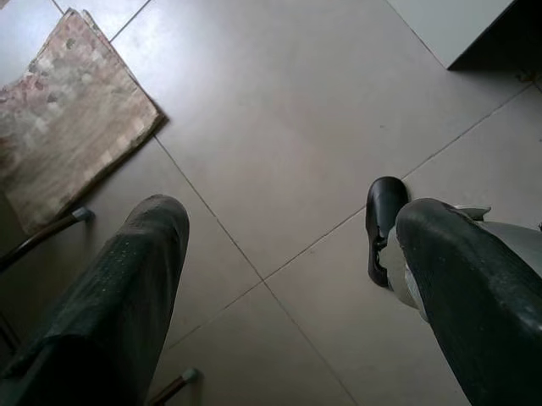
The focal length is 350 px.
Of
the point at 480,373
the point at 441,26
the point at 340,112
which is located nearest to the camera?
the point at 480,373

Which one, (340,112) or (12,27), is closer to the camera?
(340,112)

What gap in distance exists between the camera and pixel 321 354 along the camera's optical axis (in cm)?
68.8

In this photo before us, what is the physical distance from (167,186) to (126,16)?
0.36 meters

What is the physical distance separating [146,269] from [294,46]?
0.65 m

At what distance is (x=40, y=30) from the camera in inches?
29.52

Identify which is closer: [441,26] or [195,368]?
[441,26]

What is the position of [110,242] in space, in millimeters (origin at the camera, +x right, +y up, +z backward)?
(-35, -8, -72)

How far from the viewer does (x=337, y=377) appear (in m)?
0.69

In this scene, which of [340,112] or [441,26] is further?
[340,112]

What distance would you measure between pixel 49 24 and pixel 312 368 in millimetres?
920

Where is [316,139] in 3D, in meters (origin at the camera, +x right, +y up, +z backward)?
(0.079, 0.118, -0.651)

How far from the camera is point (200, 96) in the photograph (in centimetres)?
68.7

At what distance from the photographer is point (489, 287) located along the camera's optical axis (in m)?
0.06

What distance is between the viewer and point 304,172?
0.66 meters

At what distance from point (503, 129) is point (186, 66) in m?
0.60

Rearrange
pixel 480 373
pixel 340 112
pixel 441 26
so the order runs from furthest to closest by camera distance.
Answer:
pixel 340 112 > pixel 441 26 > pixel 480 373

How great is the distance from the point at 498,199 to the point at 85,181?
0.81 m

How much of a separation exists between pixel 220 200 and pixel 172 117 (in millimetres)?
199

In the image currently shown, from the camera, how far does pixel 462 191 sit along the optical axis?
611 mm

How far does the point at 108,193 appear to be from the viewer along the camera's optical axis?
2.458 ft

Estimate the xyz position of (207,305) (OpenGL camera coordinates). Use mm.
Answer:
(-143, -219, -728)

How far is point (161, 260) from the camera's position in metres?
0.07
